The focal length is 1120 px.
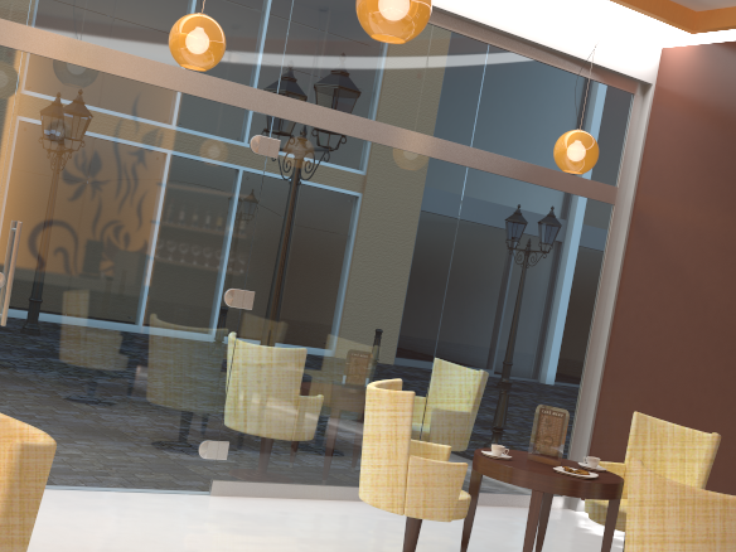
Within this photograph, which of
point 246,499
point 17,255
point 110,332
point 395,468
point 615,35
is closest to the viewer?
point 395,468

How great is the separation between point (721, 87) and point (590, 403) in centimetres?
267

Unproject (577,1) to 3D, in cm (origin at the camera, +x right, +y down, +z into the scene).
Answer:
(157, -204, 844)

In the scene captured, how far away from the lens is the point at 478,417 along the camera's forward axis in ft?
27.8

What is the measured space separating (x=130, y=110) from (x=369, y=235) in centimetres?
191

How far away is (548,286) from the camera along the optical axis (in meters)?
8.74

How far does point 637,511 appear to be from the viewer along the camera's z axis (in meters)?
4.50

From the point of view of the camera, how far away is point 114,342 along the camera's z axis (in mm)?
6791

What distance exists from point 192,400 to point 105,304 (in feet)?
2.82

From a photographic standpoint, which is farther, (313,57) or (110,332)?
(313,57)

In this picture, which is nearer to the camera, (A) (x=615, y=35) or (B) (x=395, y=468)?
(B) (x=395, y=468)

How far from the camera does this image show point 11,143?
635cm

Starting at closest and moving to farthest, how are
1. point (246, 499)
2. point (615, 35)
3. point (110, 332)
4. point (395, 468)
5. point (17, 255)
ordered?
point (395, 468), point (17, 255), point (110, 332), point (246, 499), point (615, 35)

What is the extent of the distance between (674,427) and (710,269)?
1689mm

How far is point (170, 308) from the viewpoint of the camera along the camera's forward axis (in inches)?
275

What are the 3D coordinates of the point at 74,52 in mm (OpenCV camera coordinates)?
(-1692, -1289, 6497)

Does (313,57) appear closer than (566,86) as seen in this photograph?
Yes

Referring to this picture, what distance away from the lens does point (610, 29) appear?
28.6 ft

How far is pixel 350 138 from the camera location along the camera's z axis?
7.60 metres

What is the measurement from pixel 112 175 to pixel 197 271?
0.81 m

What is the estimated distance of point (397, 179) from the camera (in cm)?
784

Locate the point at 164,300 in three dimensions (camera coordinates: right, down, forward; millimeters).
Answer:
(-1267, 154, 6950)

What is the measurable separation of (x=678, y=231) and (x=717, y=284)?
0.59 metres
